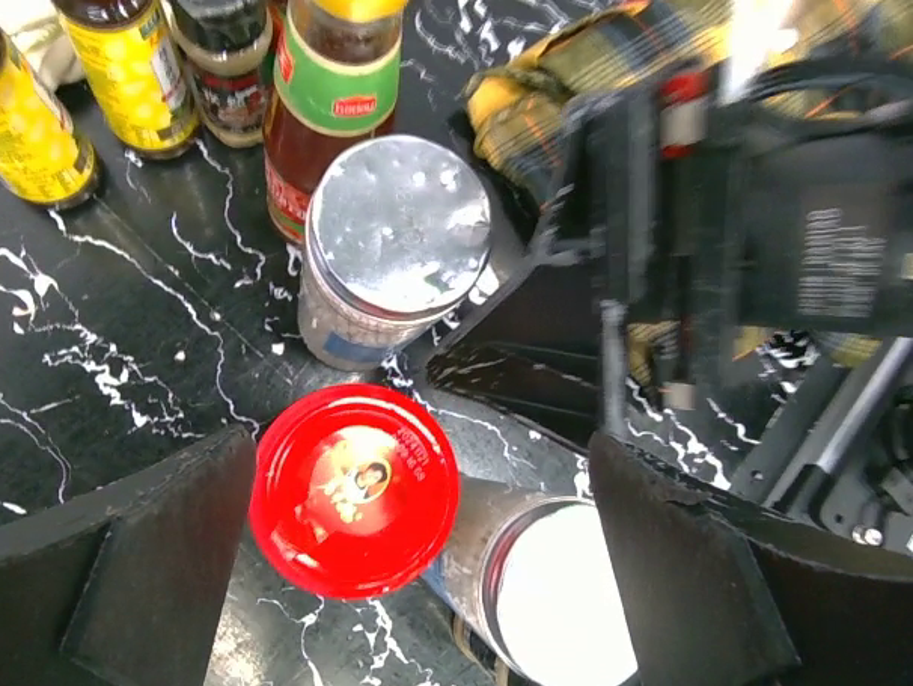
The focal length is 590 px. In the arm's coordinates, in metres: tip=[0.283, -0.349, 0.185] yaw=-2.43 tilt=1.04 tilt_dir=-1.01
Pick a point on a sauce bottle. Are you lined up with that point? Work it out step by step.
Sauce bottle: at (338, 52)
Spot straight below the gripper: (398, 446)
Offset right in the image ≈ -0.026 m
Offset up in the image ≈ 0.109 m
Image right, in the arm's axes = (cos(yaw), sin(yaw)) = (cos(-2.43), sin(-2.43)) = (-0.757, -0.653)
Image up, in the arm's axes = (-sin(yaw), cos(yaw)) = (0.653, -0.757)
Move = offset right × image right + offset up × image up = -0.026 × (-0.757, -0.653) + 0.109 × (0.653, -0.757) = (0.091, -0.066) m
Goal = tip + move = (0.283, -0.349) + (0.091, -0.066) = (0.374, -0.415) m
Length of the move = √(0.091² + (-0.066)²) = 0.112 m
Lined up (within 0.02 m)? 0.112 ≥ 0.02, so no
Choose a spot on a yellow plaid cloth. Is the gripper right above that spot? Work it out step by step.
Yellow plaid cloth: at (616, 45)
Spot straight below the gripper: (398, 446)
Offset right in the image ≈ 0.136 m
Offset up in the image ≈ 0.226 m
Image right, in the arm's axes = (cos(yaw), sin(yaw)) = (cos(-2.43), sin(-2.43)) = (-0.757, -0.653)
Image up, in the arm's axes = (-sin(yaw), cos(yaw)) = (0.653, -0.757)
Move = offset right × image right + offset up × image up = 0.136 × (-0.757, -0.653) + 0.226 × (0.653, -0.757) = (0.045, -0.260) m
Goal = tip + move = (0.283, -0.349) + (0.045, -0.260) = (0.328, -0.609) m
Length of the move = √(0.045² + (-0.260)²) = 0.264 m
Lined up (within 0.02 m)? 0.264 ≥ 0.02, so no
